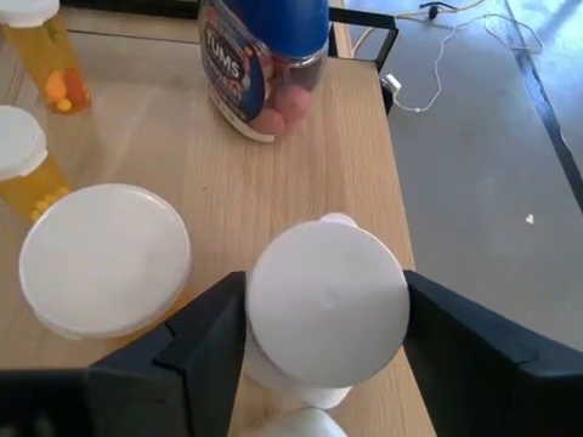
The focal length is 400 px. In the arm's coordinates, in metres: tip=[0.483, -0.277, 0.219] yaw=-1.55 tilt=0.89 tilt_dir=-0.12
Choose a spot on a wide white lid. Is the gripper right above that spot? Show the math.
Wide white lid: at (107, 254)
Spot straight below the gripper: (327, 285)
Error right in the picture ≈ -0.061 m
Error up in the picture ≈ 0.007 m
Picture right, in the arm's axes = (cos(yaw), sin(yaw)) = (cos(-1.55), sin(-1.55)) = (0.021, -1.000)
Picture up, in the arm's axes = (-sin(yaw), cos(yaw)) = (1.000, 0.021)
Move = error right · picture right + error up · picture up = -0.061 · (0.021, -1.000) + 0.007 · (1.000, 0.021) = (0.006, 0.061) m
Goal = tip + move = (0.483, -0.277) + (0.006, 0.061) = (0.489, -0.216) m
Distance to move = √(0.006² + 0.061²) = 0.061 m
Lined up (within 0.02 m)? 0.061 ≥ 0.02, so no
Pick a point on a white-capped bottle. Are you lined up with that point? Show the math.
White-capped bottle: at (327, 298)
Spot straight below the gripper: (327, 285)
Error right in the picture ≈ -0.005 m
Error up in the picture ≈ -0.010 m
Picture right, in the arm's axes = (cos(yaw), sin(yaw)) = (cos(-1.55), sin(-1.55)) = (0.021, -1.000)
Picture up, in the arm's axes = (-sin(yaw), cos(yaw)) = (1.000, 0.021)
Move = error right · picture right + error up · picture up = -0.005 · (0.021, -1.000) + (-0.010) · (1.000, 0.021) = (-0.010, 0.005) m
Goal = tip + move = (0.483, -0.277) + (-0.010, 0.005) = (0.473, -0.272) m
Distance to move = √((-0.010)² + 0.005²) = 0.011 m
Lined up (within 0.02 m)? 0.011 < 0.02, so yes
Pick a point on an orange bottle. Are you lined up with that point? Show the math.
Orange bottle: at (9, 158)
Spot straight below the gripper: (327, 285)
Error right in the picture ≈ -0.099 m
Error up in the picture ≈ 0.039 m
Picture right, in the arm's axes = (cos(yaw), sin(yaw)) = (cos(-1.55), sin(-1.55)) = (0.021, -1.000)
Picture up, in the arm's axes = (-sin(yaw), cos(yaw)) = (1.000, 0.021)
Move = error right · picture right + error up · picture up = -0.099 · (0.021, -1.000) + 0.039 · (1.000, 0.021) = (0.037, 0.100) m
Goal = tip + move = (0.483, -0.277) + (0.037, 0.100) = (0.520, -0.177) m
Distance to move = √(0.037² + 0.100²) = 0.107 m
Lined up (within 0.02 m)? 0.107 ≥ 0.02, so no
